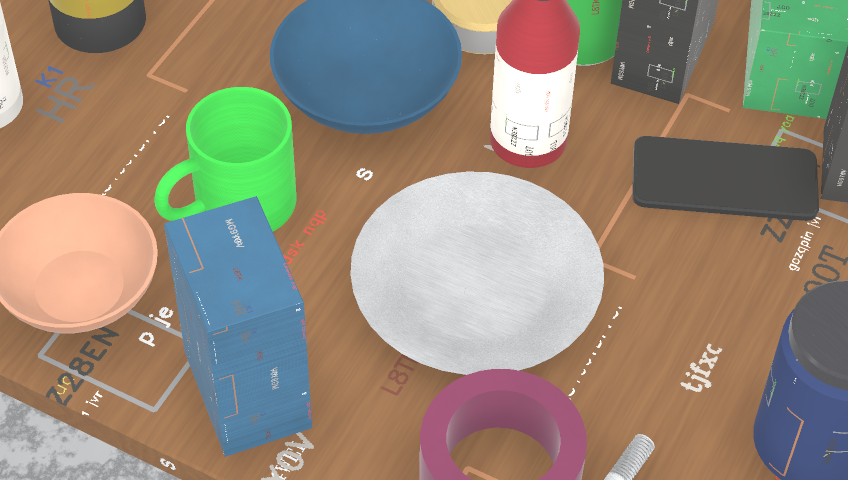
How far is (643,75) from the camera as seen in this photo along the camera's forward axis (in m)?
1.433

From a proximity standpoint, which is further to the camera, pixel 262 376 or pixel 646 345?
pixel 646 345

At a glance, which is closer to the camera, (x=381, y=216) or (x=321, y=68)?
(x=381, y=216)

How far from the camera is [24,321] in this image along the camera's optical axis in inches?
49.86

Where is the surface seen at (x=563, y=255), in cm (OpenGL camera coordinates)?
(10.4, -1.2, -133.6)

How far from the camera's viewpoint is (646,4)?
54.09 inches

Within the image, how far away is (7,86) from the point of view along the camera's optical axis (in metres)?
1.395

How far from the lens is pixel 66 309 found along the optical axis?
1.307 metres

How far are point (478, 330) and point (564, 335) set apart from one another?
63 millimetres

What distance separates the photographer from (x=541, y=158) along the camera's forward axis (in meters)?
1.393

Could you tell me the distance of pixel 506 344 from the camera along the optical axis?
1.289 metres

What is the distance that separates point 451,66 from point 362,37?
0.298ft

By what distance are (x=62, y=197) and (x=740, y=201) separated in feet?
1.675

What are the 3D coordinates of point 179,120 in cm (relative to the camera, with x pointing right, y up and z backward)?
(-19.4, 9.5, -142.5)

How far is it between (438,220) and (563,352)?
14.5cm

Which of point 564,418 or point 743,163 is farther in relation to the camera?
point 743,163

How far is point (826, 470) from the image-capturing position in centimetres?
119.8
